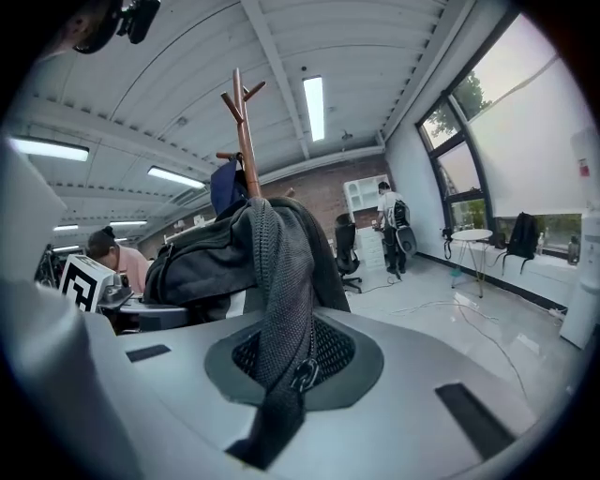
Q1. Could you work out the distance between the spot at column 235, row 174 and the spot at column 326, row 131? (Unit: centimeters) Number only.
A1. 294

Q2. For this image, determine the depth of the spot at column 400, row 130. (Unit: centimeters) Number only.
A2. 209

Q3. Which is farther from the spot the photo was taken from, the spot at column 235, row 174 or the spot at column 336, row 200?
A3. spot at column 336, row 200

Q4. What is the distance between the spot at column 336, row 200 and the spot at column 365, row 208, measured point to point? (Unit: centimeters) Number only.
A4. 72

